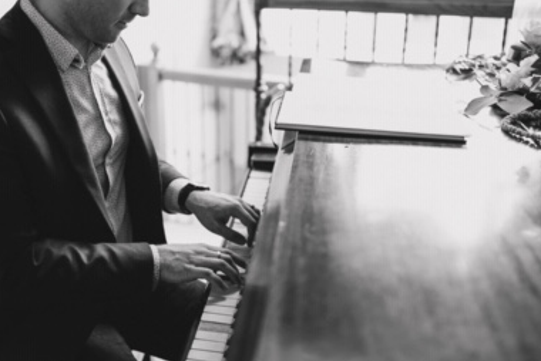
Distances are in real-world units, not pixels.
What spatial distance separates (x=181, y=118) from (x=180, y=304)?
7.43 ft

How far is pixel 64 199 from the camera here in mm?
1007

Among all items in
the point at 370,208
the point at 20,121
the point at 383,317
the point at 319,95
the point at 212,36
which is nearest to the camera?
the point at 383,317

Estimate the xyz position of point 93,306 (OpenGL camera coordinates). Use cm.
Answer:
(-32, -23, -104)

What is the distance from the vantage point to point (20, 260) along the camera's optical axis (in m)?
0.92

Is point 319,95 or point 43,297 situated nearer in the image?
point 43,297

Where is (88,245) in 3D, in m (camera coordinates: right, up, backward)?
(-0.31, -0.11, -0.98)

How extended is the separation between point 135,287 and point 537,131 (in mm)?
780

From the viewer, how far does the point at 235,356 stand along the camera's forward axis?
20.7 inches

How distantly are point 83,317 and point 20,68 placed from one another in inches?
17.9

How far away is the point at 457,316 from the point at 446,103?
2.53 feet

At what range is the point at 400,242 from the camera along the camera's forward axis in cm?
70

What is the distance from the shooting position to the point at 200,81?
3.03 m

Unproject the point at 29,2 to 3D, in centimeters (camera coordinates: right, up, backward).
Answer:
(-46, 34, -106)

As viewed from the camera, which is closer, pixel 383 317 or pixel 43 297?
pixel 383 317

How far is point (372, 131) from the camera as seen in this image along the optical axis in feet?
3.45

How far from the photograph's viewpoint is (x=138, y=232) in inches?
51.4

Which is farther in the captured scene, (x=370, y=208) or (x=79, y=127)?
(x=79, y=127)

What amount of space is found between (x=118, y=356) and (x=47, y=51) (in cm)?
57

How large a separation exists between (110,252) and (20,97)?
31 cm

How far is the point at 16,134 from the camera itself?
0.93m

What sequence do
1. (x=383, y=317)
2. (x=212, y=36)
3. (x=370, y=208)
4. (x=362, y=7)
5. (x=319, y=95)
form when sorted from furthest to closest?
(x=212, y=36) → (x=362, y=7) → (x=319, y=95) → (x=370, y=208) → (x=383, y=317)

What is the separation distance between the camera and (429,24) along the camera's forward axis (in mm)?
3595
